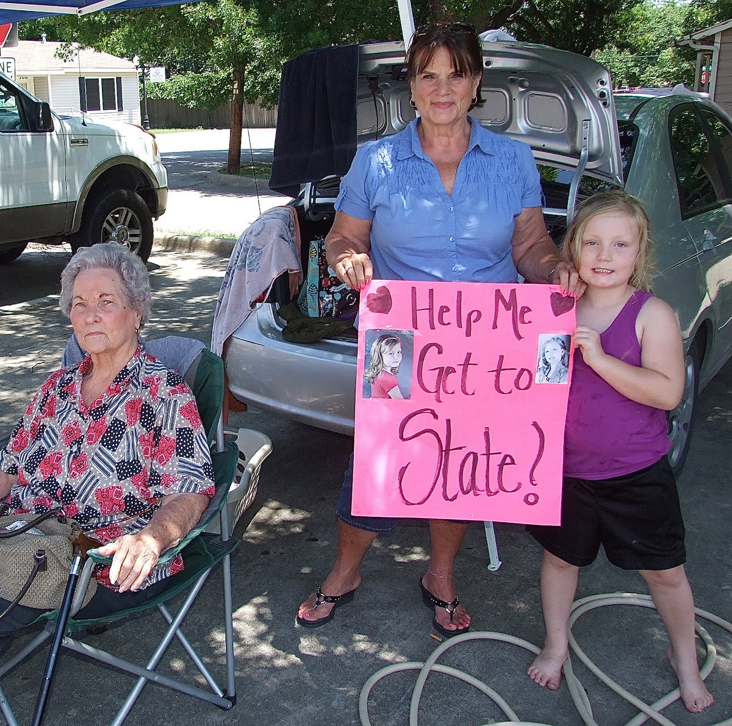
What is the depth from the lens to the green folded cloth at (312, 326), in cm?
357.0
